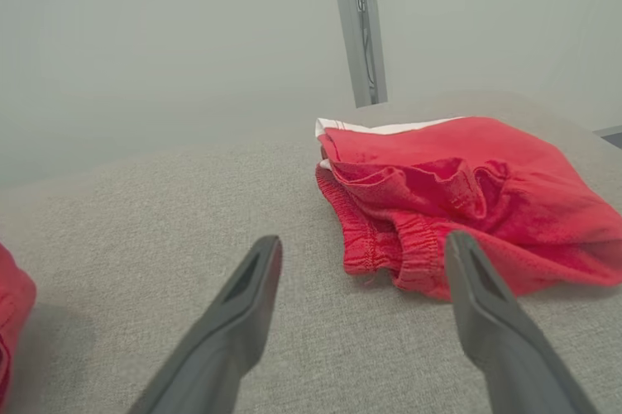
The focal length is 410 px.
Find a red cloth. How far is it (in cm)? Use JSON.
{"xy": [462, 173], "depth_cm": 20.2}
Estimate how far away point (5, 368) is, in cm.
18.2
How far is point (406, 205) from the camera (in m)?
0.21
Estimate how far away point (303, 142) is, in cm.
41.5
